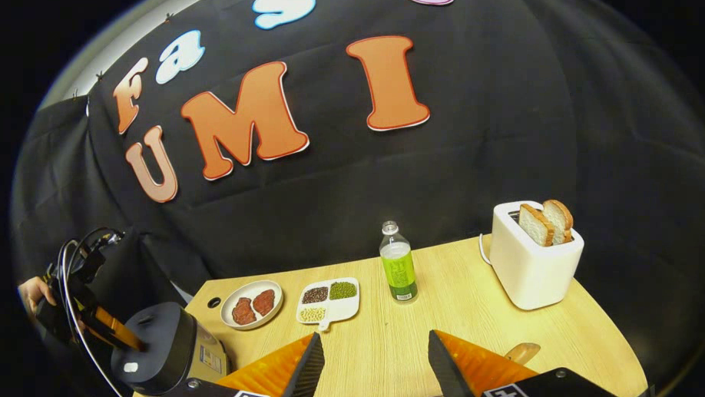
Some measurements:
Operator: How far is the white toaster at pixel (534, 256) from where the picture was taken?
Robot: around 0.309 metres
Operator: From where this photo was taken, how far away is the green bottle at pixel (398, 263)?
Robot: around 0.451 metres
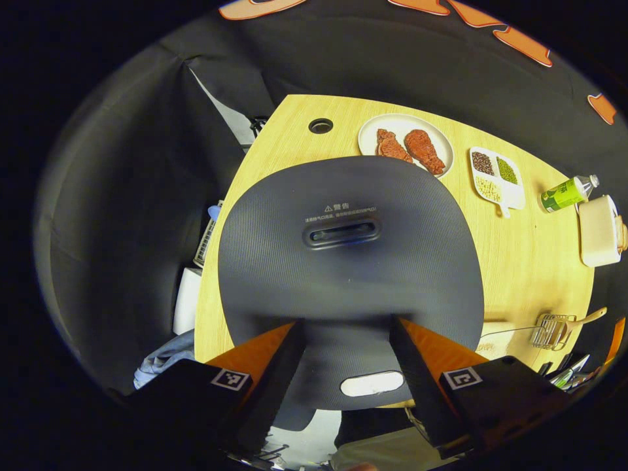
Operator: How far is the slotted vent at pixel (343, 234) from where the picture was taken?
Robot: around 0.147 metres
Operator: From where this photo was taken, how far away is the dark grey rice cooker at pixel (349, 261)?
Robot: around 0.143 metres
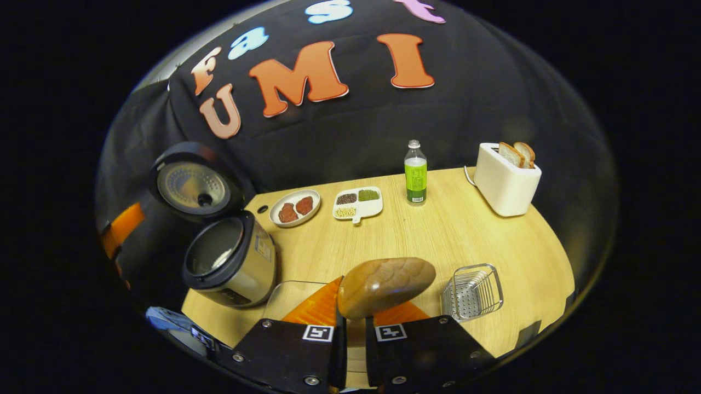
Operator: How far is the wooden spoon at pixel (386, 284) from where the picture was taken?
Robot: around 0.073 metres
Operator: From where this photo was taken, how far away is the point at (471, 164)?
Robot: around 0.644 metres
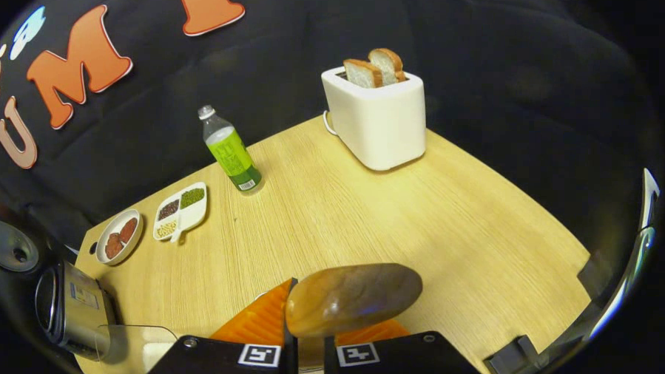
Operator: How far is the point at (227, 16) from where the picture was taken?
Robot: around 0.393 metres
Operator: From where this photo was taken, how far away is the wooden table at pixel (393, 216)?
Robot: around 0.345 metres
